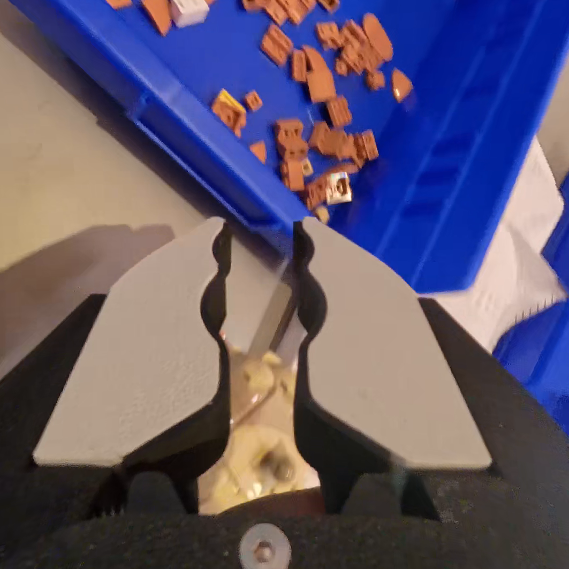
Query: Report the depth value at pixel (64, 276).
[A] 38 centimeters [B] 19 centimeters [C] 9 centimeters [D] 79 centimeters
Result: [B]
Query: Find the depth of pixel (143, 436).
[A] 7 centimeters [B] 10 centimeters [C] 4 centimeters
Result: [A]
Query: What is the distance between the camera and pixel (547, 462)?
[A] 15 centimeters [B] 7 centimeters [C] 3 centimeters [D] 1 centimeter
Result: [B]
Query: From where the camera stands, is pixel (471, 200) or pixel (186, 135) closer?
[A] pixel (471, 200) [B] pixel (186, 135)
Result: [B]
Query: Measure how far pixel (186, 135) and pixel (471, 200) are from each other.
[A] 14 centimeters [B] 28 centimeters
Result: [A]
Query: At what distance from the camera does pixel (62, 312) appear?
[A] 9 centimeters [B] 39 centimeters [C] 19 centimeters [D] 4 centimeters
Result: [C]
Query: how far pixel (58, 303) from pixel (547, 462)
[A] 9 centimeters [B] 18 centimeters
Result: [B]
